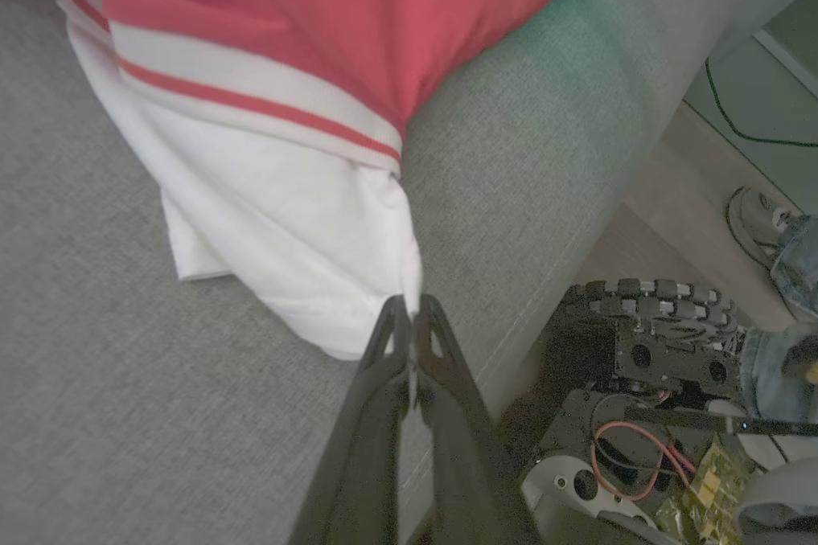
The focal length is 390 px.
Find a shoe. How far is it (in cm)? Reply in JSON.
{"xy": [757, 219], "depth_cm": 68.6}
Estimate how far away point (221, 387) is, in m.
0.132
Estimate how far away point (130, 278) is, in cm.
12.9
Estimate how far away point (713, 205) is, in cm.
68.7
